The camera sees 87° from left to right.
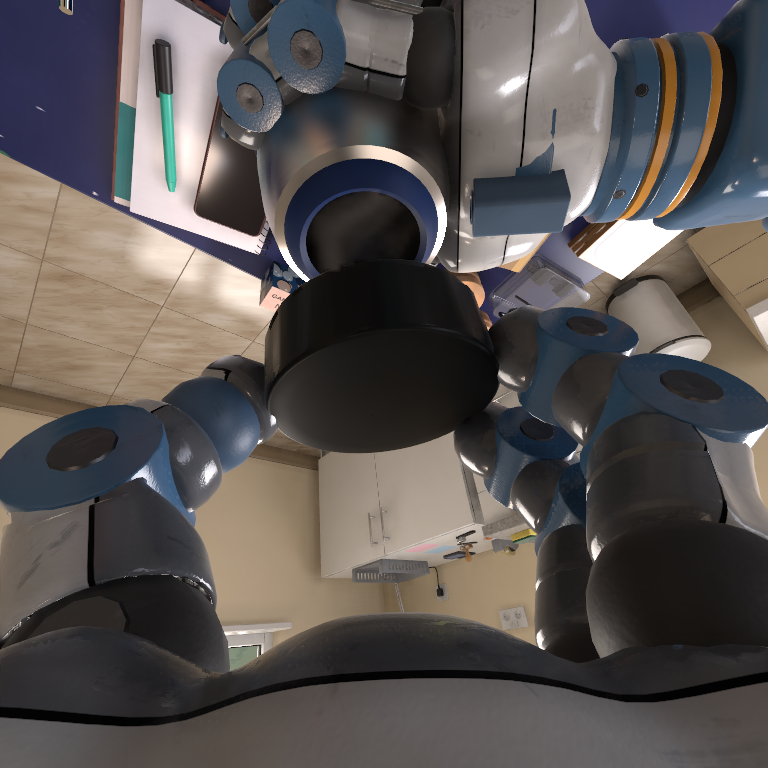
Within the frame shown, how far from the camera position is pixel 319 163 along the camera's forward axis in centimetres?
12.2

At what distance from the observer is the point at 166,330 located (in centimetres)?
166.2

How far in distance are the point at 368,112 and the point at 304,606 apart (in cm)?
255.7

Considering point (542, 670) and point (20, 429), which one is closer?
point (542, 670)

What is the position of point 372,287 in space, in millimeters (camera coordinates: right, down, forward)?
(-2, -21, 87)

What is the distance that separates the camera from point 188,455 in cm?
8.1

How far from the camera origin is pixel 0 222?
1.216 m

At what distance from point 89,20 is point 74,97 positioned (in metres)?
0.067

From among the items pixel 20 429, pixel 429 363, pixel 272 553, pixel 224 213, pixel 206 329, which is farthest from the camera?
pixel 272 553

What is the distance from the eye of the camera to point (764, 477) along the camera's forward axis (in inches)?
57.22

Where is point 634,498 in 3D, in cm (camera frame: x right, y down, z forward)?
(3.4, 1.5, 5.4)

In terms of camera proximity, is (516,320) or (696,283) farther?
(696,283)

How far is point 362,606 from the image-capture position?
8.222 ft

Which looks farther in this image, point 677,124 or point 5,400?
point 5,400

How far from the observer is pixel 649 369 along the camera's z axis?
75mm

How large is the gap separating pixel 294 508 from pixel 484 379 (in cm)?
261.2

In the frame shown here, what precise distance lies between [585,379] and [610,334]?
0.050ft

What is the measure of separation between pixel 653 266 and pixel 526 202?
1.924m

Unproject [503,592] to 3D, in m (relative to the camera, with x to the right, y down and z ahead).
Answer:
(0.605, 1.056, 2.048)

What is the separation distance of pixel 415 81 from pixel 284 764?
6.01 inches

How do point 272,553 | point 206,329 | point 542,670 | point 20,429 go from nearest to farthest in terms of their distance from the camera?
point 542,670 → point 206,329 → point 20,429 → point 272,553

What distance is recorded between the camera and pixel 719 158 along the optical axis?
0.134m

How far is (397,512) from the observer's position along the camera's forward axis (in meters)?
1.986
